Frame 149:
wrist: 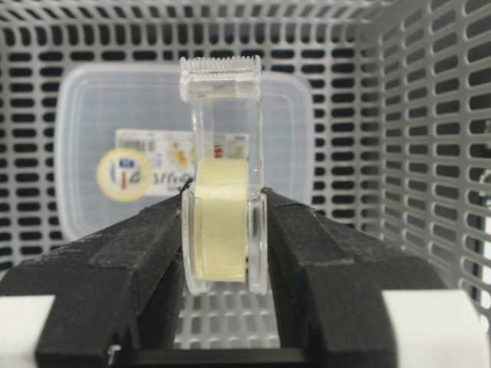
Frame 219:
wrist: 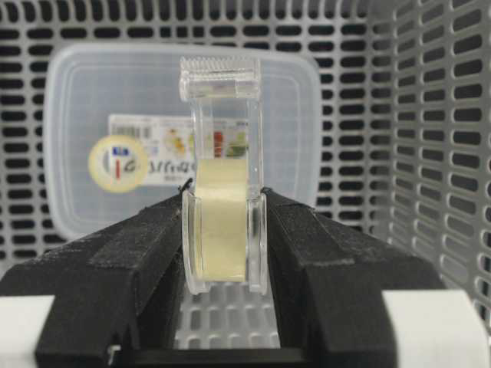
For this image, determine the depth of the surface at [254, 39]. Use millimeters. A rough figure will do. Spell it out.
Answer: Four hundred forty-one millimetres.
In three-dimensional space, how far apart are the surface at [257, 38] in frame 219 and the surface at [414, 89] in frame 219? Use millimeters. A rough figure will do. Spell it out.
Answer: One hundred forty-four millimetres.
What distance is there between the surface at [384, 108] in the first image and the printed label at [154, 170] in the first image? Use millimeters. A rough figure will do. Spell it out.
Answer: Two hundred twenty-six millimetres.
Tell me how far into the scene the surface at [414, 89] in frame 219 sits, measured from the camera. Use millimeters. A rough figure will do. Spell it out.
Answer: Four hundred nine millimetres.
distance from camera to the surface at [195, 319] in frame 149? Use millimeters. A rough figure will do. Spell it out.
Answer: Four hundred twenty-five millimetres.
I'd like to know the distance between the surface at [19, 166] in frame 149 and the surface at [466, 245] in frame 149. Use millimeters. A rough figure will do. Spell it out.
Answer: Four hundred eighty-three millimetres.
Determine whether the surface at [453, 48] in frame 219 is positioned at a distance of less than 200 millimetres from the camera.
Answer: No.
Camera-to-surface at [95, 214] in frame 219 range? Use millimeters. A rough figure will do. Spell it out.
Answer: Three hundred eighty-two millimetres.
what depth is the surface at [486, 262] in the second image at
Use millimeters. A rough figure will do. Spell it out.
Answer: Three hundred thirty-six millimetres.
